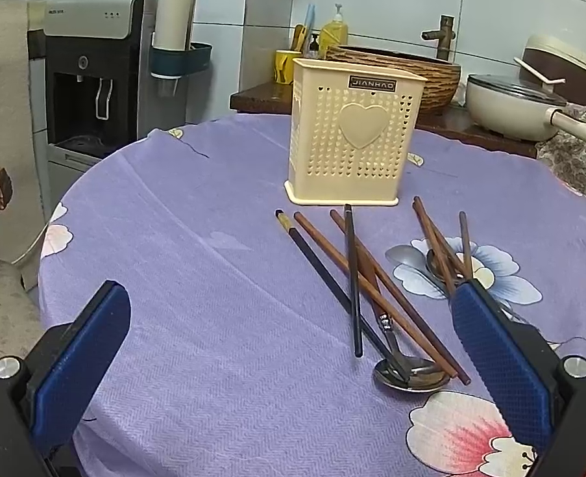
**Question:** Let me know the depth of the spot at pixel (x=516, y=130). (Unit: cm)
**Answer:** 82.6 cm

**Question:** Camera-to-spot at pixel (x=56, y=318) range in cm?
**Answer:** 24.5 cm

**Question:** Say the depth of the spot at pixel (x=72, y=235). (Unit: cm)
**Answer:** 33.2 cm

